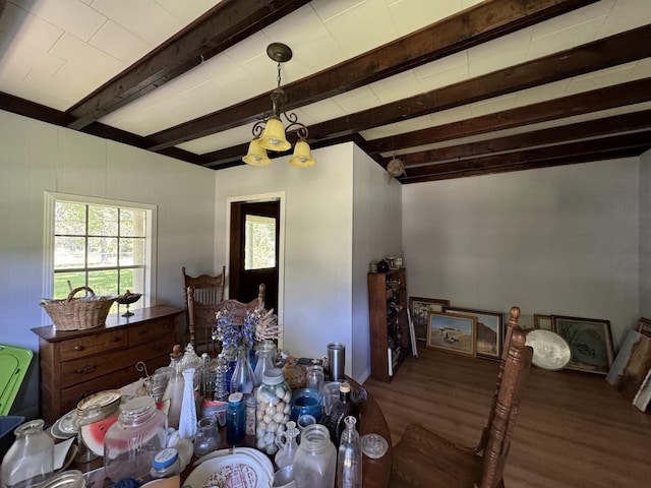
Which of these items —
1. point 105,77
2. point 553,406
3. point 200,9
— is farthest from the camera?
point 553,406

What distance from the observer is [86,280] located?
2627mm

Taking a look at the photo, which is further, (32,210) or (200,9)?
(32,210)

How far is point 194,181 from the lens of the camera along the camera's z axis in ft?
11.7

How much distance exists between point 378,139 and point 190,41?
2.11 m

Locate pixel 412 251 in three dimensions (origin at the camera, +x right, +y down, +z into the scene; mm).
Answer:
(1480, 130, 4453)

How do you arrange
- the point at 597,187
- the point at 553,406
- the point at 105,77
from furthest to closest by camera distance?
1. the point at 597,187
2. the point at 553,406
3. the point at 105,77

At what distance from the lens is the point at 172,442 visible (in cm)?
92

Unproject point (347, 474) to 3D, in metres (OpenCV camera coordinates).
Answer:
(0.07, 0.72, 0.82)

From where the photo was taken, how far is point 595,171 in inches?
132

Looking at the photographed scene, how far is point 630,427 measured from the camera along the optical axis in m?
2.24

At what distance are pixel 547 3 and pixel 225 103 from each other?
2.18 metres

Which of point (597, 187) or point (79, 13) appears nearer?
point (79, 13)

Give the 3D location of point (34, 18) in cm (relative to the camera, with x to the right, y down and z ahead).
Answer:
(-160, -123, 143)

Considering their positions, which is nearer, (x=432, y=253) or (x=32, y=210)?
(x=32, y=210)

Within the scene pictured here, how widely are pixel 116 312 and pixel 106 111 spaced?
6.61ft

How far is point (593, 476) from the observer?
1.78 metres

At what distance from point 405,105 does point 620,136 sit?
269cm

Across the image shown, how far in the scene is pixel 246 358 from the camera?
3.96 feet

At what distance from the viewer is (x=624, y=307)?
3.20 meters

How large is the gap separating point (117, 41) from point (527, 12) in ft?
7.41

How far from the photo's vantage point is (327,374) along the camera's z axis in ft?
4.99

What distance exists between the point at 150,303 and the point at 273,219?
2.54 meters
